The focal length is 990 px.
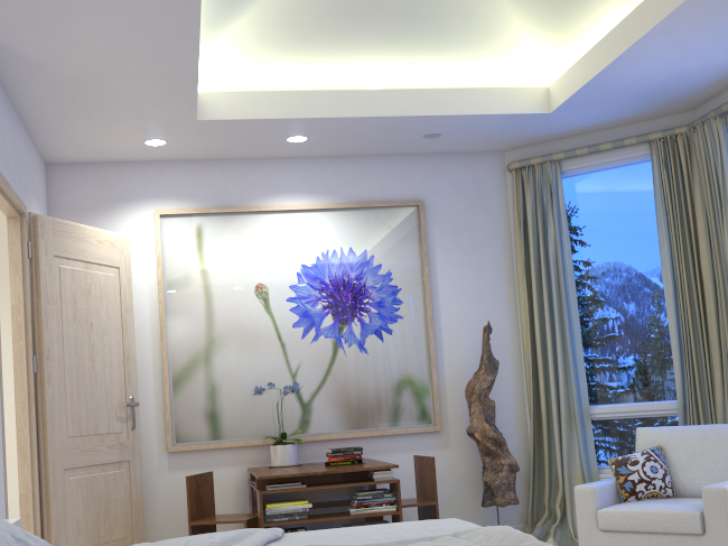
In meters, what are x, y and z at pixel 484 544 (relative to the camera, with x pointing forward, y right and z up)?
(2.49, 0.31, -0.69)

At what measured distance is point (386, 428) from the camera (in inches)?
240

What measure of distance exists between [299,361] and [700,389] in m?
2.36

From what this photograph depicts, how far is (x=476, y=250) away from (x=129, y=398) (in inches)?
92.8

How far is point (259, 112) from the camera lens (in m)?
5.40

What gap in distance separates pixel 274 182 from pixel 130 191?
88 cm

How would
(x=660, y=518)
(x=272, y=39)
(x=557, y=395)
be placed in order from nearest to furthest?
(x=660, y=518) < (x=272, y=39) < (x=557, y=395)

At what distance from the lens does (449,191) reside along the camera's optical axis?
6.41m

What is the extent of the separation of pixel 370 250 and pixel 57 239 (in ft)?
6.39

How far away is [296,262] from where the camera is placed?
6153 mm

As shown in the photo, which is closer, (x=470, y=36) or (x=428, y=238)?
(x=470, y=36)

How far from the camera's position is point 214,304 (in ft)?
19.8

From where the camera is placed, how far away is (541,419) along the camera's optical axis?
6.16 meters

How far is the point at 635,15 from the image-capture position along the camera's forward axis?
4637mm

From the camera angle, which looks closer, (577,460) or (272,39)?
(272,39)

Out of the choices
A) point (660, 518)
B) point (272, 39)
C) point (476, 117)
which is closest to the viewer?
point (660, 518)

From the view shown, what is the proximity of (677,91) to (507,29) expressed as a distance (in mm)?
979

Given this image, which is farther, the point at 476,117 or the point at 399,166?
the point at 399,166

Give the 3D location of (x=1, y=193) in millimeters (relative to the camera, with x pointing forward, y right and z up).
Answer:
(4516, -1645, 360)

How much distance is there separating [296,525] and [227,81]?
8.63ft

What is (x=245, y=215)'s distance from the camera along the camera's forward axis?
614 centimetres

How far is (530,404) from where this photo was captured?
6.20 m

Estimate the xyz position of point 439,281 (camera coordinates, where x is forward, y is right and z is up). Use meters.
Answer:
(6.31, 0.48, -0.06)
